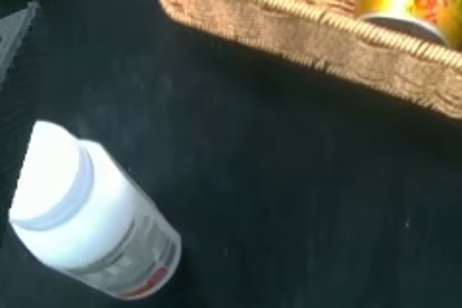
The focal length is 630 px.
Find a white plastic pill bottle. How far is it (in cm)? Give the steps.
Pixel: (93, 220)
Edges: (67, 276), (119, 167)
Size in pixels = √((119 - 67)² + (276 - 167)²) = 121 px
Physical size ≈ 5.3 cm
Distance from the camera = focal length · physical size / size in pixels = 630 · 5.3 / 121 = 27.6 cm
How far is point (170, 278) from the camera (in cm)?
35.4
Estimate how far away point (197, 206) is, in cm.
37.4
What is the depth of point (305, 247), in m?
0.353
